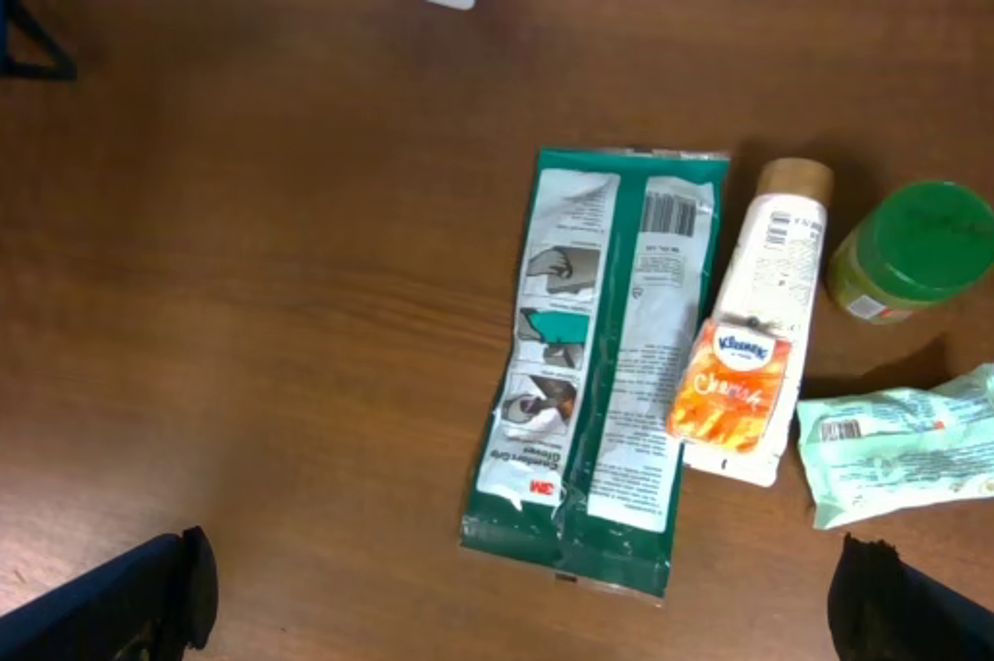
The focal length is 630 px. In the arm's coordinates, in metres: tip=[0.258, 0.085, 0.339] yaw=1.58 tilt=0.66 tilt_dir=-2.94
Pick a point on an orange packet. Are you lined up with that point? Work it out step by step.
Orange packet: at (735, 370)
Spot straight below the gripper: (580, 508)
Offset right in the image: about 0.097 m
Offset up in the image: about 0.084 m
Image right, in the arm's axes = (cos(yaw), sin(yaw)) = (cos(1.58), sin(1.58)) = (-0.009, 1.000)
Image up, in the arm's axes = (-sin(yaw), cos(yaw)) = (-1.000, -0.009)
Move = offset right * image right + offset up * image up = 0.097 * (-0.009, 1.000) + 0.084 * (-1.000, -0.009) = (-0.085, 0.096) m
Target = tip + move = (0.258, 0.085) + (-0.085, 0.096) = (0.173, 0.181) m
Length of the move = sqrt((-0.085)^2 + 0.096^2) = 0.128 m
Lined up (within 0.02 m)? 0.128 >= 0.02, so no
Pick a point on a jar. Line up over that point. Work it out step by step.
Jar: at (921, 250)
Spot straight below the gripper: (580, 508)
Offset right in the image: about 0.195 m
Offset up in the image: about 0.144 m
Image right, in the arm's axes = (cos(yaw), sin(yaw)) = (cos(1.58), sin(1.58)) = (-0.009, 1.000)
Image up, in the arm's axes = (-sin(yaw), cos(yaw)) = (-1.000, -0.009)
Move = offset right * image right + offset up * image up = 0.195 * (-0.009, 1.000) + 0.144 * (-1.000, -0.009) = (-0.146, 0.194) m
Target = tip + move = (0.258, 0.085) + (-0.146, 0.194) = (0.112, 0.279) m
Length of the move = sqrt((-0.146)^2 + 0.194^2) = 0.243 m
Lined up already (within 0.02 m)? 0.243 >= 0.02, so no
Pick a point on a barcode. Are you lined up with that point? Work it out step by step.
Barcode: at (668, 219)
Spot straight below the gripper: (580, 508)
Offset right in the image: about 0.065 m
Offset up in the image: about 0.196 m
Image right, in the arm's axes = (cos(yaw), sin(yaw)) = (cos(1.58), sin(1.58)) = (-0.009, 1.000)
Image up, in the arm's axes = (-sin(yaw), cos(yaw)) = (-1.000, -0.009)
Move = offset right * image right + offset up * image up = 0.065 * (-0.009, 1.000) + 0.196 * (-1.000, -0.009) = (-0.197, 0.063) m
Target = tip + move = (0.258, 0.085) + (-0.197, 0.063) = (0.061, 0.148) m
Length of the move = sqrt((-0.197)^2 + 0.063^2) = 0.207 m
Lined up (within 0.02 m)? 0.207 >= 0.02, so no
